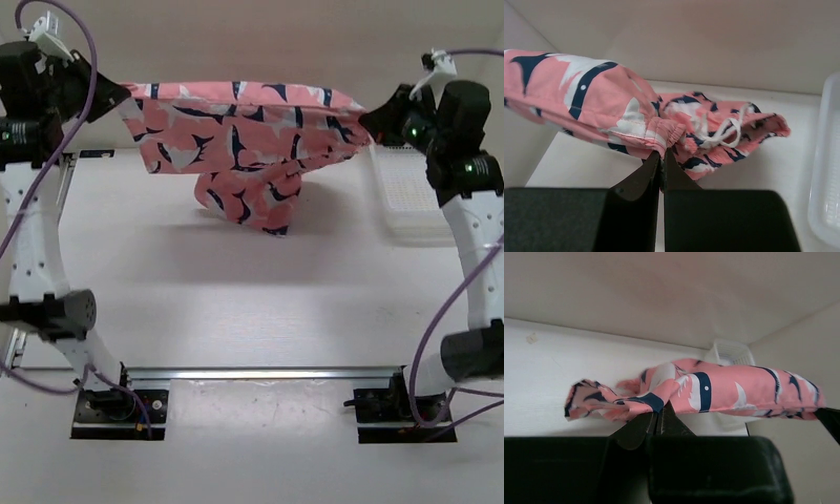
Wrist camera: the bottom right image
Can you tell me which is farther away, pixel (756, 280) or pixel (765, 313)?
pixel (765, 313)

Which has more distance from the camera: pixel (761, 339) or pixel (579, 302)?
pixel (761, 339)

Please identify which of pixel (832, 369) and pixel (748, 300) is nearest the camera.
pixel (748, 300)

Length of the straight line joining pixel (832, 369) and pixel (765, 313)?
31.3 centimetres

distance from camera to pixel (627, 330)?
68.3 centimetres

distance pixel (756, 280) and pixel (579, 302)
45.9 centimetres

